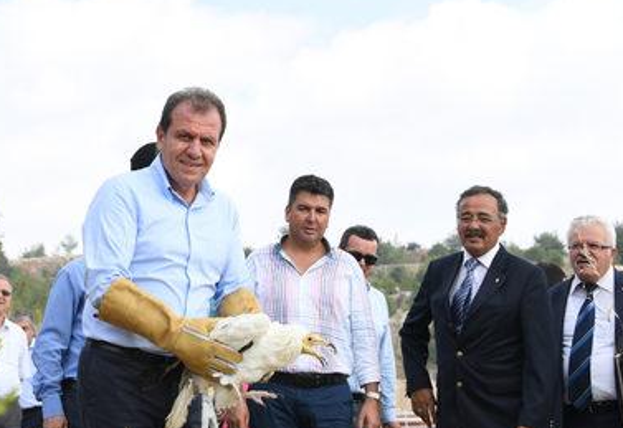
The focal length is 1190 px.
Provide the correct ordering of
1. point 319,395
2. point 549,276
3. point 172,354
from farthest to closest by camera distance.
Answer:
point 549,276 > point 319,395 > point 172,354

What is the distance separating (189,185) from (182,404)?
33.2 inches

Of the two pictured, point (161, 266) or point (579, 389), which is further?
point (579, 389)

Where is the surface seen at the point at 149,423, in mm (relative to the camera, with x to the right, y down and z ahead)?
(-573, 744, 4192)

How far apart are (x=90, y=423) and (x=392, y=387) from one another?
173 inches

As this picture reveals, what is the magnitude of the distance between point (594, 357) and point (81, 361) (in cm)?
307

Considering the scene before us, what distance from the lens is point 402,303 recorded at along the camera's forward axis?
75366mm

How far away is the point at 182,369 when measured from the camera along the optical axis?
4.30 meters

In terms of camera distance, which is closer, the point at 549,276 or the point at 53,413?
the point at 53,413

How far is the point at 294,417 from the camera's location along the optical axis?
231 inches

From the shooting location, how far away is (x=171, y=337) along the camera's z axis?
3981mm

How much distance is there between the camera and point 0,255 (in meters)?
37.7

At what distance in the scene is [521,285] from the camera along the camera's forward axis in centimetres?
602

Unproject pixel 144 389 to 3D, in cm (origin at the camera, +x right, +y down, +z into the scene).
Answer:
(-59, 62, 417)

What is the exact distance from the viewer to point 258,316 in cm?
401

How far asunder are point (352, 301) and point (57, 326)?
157cm

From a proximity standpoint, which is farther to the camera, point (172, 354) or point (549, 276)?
point (549, 276)

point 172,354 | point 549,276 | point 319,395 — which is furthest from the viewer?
point 549,276

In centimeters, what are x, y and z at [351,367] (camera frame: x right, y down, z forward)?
(21, 80, 620)

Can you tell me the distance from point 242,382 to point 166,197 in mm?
791

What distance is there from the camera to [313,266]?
6.28m

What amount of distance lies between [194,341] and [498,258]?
2.56 meters

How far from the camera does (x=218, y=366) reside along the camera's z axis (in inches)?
158
